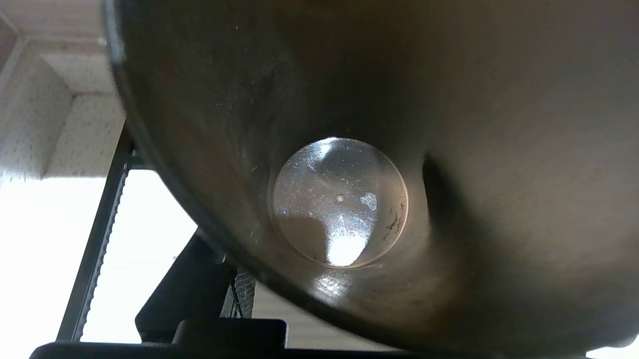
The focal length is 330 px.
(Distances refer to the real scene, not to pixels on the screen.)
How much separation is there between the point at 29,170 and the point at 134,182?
11.8 centimetres

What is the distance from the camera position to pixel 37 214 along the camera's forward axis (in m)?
0.226

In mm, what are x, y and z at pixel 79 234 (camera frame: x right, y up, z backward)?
(-168, -35, -222)

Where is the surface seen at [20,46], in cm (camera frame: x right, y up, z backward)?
(-21.3, 9.8, -22.8)

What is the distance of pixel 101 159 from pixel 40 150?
39 millimetres

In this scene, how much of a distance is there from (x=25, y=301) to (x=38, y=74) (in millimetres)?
161

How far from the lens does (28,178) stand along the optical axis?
223mm

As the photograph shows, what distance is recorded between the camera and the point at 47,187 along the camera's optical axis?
0.769 ft

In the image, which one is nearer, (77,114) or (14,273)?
(14,273)

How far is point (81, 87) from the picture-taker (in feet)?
0.869

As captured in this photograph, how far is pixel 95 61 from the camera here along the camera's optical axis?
0.248 m

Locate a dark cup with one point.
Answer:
(380, 149)

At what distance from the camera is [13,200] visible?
212 mm

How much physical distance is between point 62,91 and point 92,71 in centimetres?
3.0

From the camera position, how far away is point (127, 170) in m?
0.173

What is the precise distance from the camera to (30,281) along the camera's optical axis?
207 mm

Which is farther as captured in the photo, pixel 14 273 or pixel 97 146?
pixel 97 146

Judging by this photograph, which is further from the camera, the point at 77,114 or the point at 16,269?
the point at 77,114
